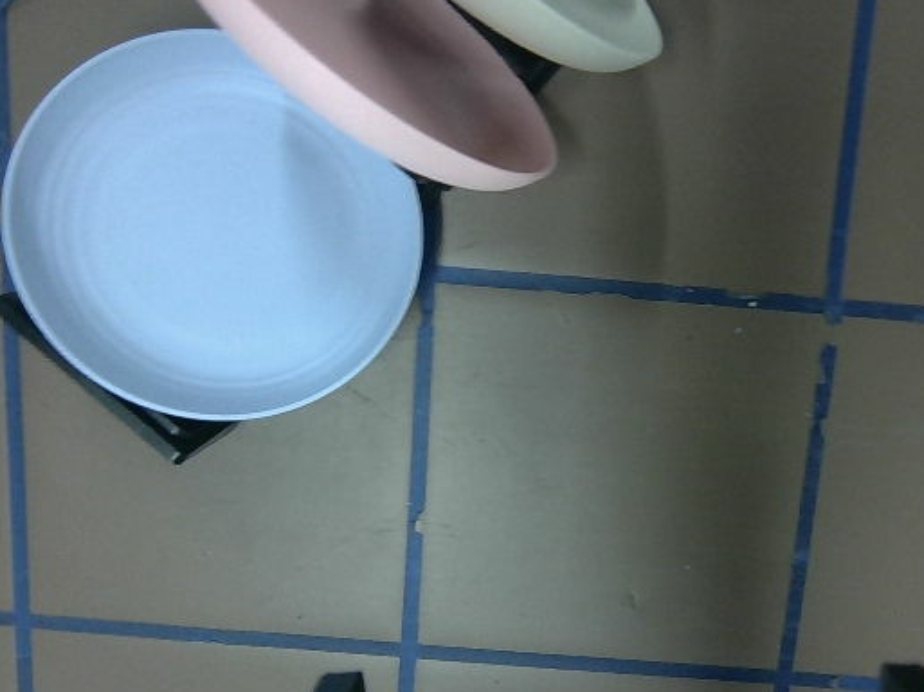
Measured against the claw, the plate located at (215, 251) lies left.
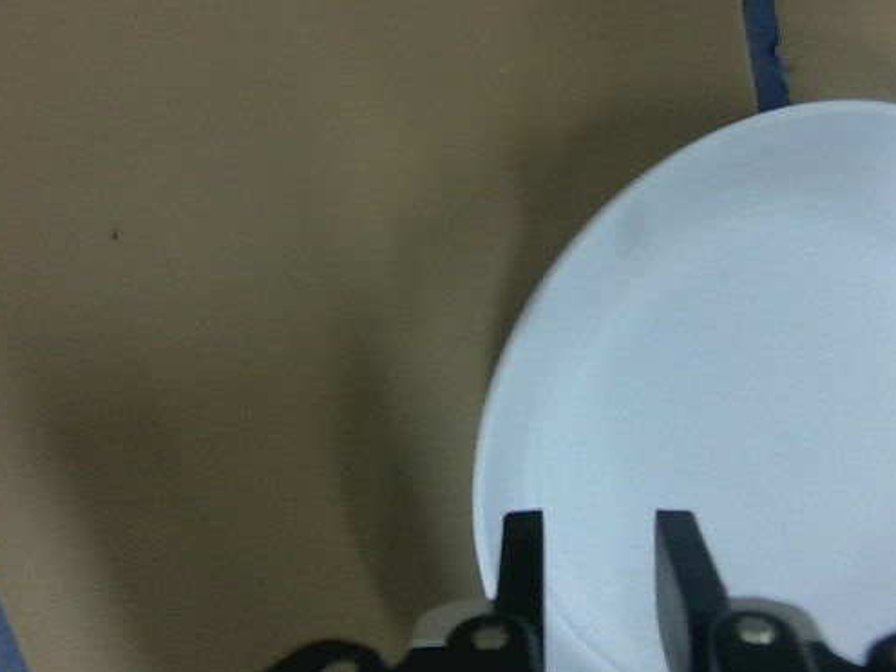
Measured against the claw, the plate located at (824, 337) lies right.
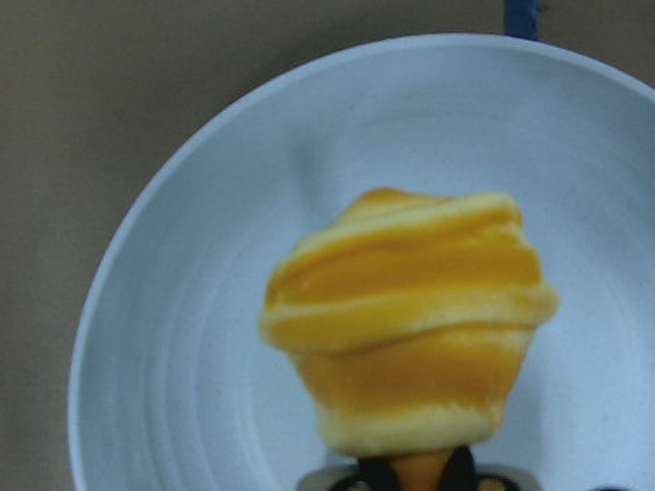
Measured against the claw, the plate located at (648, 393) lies right.
